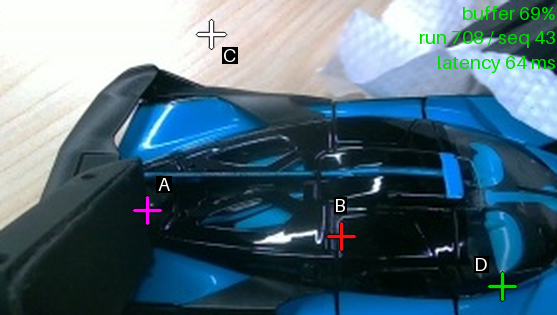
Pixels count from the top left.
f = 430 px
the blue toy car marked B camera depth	9.1 cm.
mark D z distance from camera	8.7 cm.
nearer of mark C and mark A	Mark A.
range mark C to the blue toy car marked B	11.3 cm.
